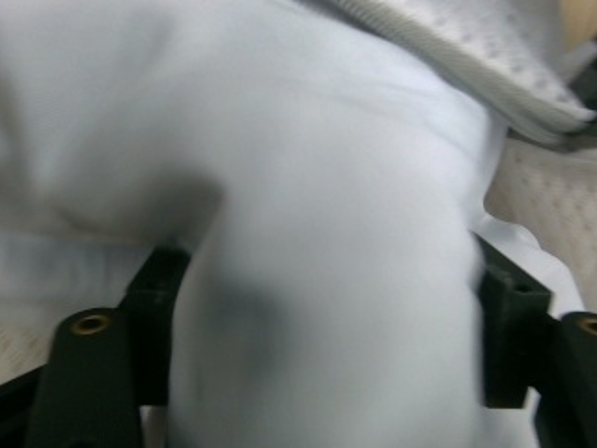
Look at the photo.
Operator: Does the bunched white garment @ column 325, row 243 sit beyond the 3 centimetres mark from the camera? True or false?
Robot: true
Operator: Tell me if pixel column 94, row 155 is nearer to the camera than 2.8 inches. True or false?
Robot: false
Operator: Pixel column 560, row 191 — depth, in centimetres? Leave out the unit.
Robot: 17
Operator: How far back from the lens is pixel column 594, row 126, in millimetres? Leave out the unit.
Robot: 104
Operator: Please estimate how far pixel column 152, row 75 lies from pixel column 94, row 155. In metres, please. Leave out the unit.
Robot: 0.02
